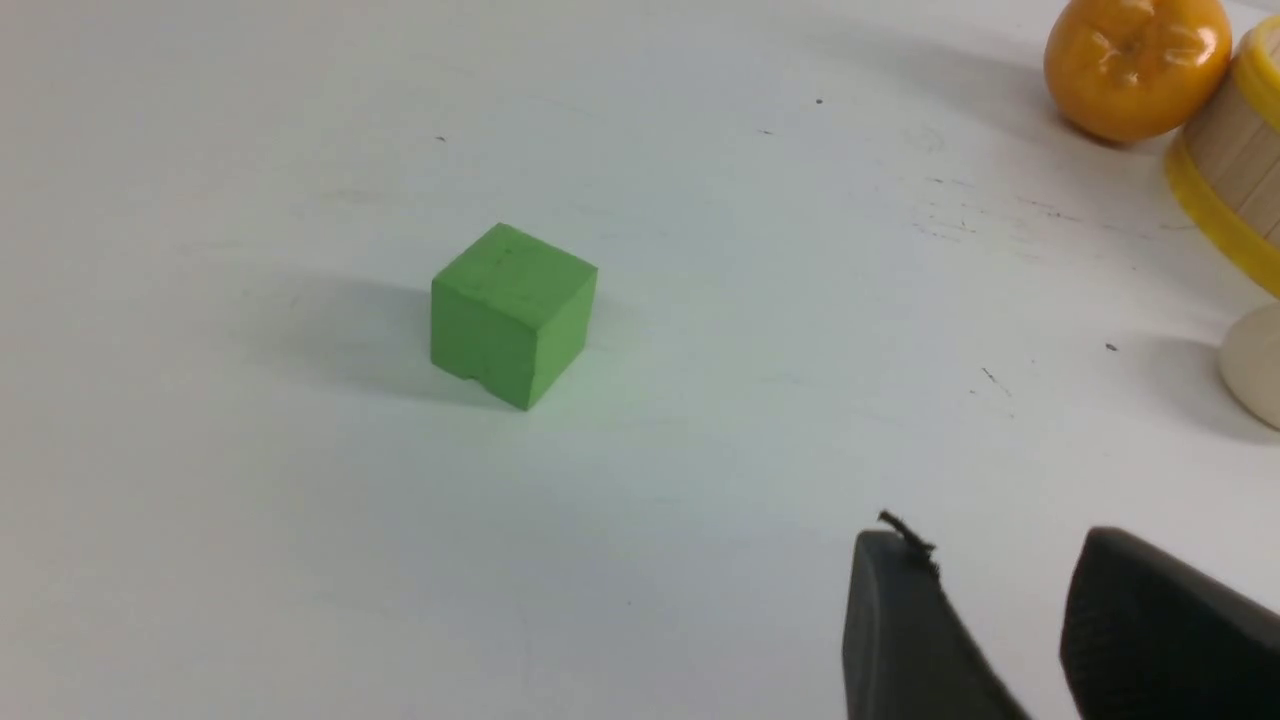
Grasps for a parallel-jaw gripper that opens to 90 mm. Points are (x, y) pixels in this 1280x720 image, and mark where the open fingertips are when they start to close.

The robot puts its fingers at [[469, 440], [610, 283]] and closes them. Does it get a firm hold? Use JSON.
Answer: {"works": true}

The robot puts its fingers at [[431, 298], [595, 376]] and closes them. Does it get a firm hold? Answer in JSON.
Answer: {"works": true}

